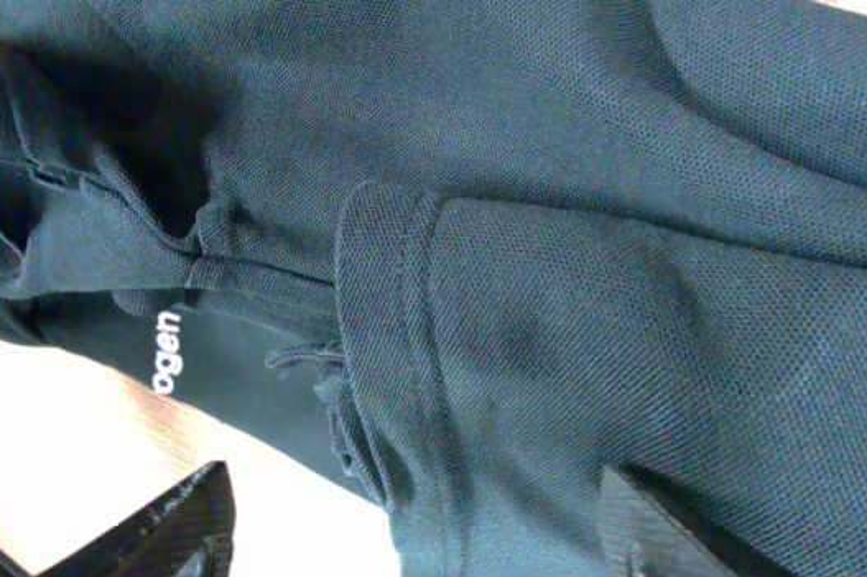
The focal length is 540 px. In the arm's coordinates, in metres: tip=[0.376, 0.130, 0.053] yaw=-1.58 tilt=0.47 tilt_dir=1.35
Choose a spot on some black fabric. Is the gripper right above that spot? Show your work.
Black fabric: pixel (601, 204)
Where the gripper would land: (468, 436)
Error right in the image ~ 0.018 m
Error up in the image ~ 0.045 m
Image right, in the arm's axes = (cos(yaw), sin(yaw)) = (cos(-1.58), sin(-1.58)) = (-0.009, -1.000)
Image up, in the arm's axes = (-sin(yaw), cos(yaw)) = (1.000, -0.009)
Move = error right * image right + error up * image up = 0.018 * (-0.009, -1.000) + 0.045 * (1.000, -0.009) = (0.045, -0.018) m
Goal = tip + move = (0.376, 0.130) + (0.045, -0.018) = (0.421, 0.112) m
Length of the move = sqrt(0.045**2 + (-0.018)**2) = 0.048 m
Lined up (within 0.02 m)? 0.048 >= 0.02, so no
